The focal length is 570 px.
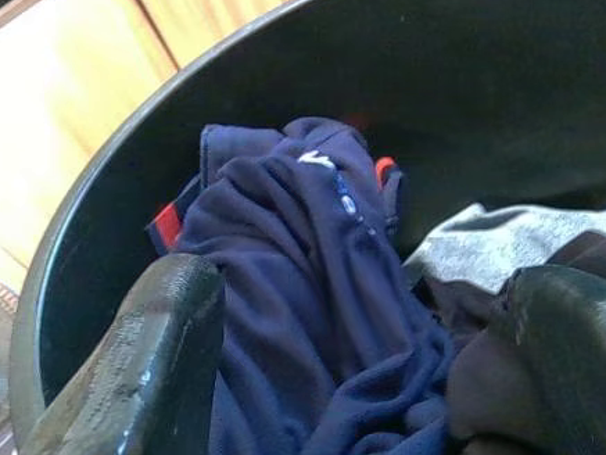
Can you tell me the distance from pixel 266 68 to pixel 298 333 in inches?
5.95

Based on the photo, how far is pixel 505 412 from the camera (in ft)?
0.348

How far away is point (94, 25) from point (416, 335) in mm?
853

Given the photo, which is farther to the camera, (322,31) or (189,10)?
(189,10)

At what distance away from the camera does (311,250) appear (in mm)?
210

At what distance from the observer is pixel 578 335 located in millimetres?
79

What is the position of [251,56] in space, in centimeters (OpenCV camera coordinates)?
(-2.5, -8.4, 27.9)

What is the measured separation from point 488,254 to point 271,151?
11.5 centimetres

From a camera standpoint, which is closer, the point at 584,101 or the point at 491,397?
the point at 491,397

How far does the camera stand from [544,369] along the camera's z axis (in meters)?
0.090

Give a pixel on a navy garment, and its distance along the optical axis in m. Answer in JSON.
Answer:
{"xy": [297, 318], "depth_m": 0.193}

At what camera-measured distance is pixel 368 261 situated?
20.9 centimetres

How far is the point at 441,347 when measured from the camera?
0.201 meters

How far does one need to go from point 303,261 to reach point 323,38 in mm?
128

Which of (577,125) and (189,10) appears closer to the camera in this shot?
(577,125)

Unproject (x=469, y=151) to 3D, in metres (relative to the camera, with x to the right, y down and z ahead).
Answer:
(0.089, -0.040, 0.299)

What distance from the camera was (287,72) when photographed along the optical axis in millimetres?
287

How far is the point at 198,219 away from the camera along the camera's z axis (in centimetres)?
22.5
